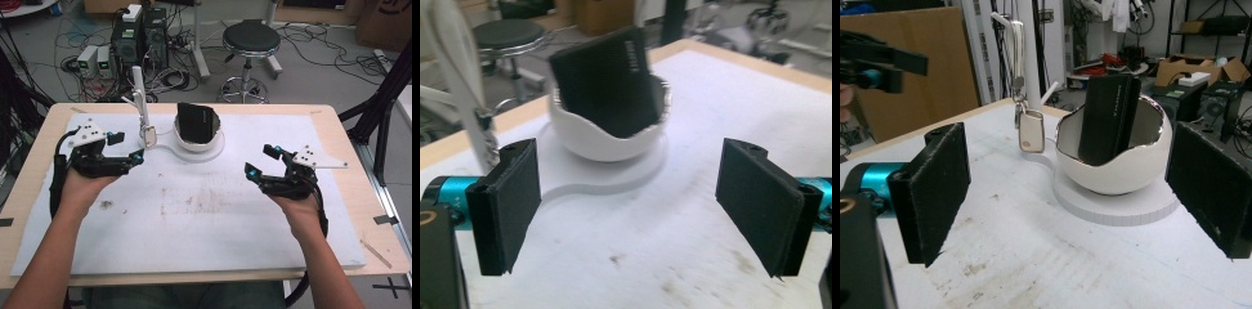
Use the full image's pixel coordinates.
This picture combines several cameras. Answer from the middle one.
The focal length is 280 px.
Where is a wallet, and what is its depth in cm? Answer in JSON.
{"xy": [605, 77], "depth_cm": 28.8}
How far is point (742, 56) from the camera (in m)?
0.62
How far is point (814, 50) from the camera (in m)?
2.19
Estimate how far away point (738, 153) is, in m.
0.10
